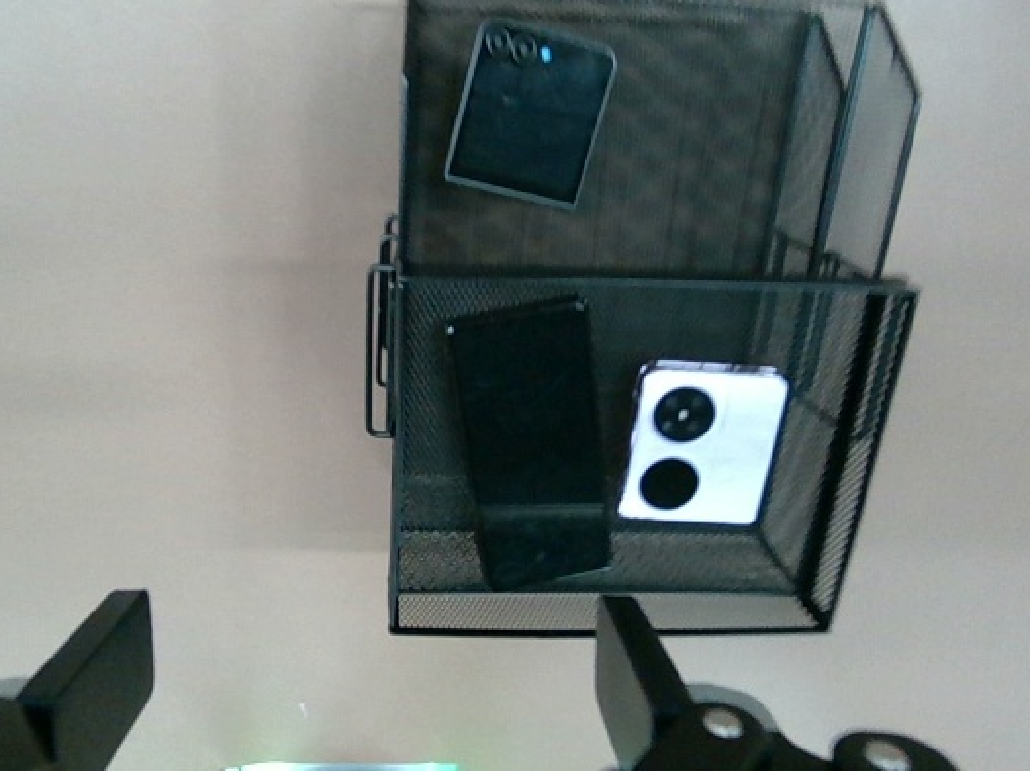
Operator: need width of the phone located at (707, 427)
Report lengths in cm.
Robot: I'd put it at 7.5 centimetres.
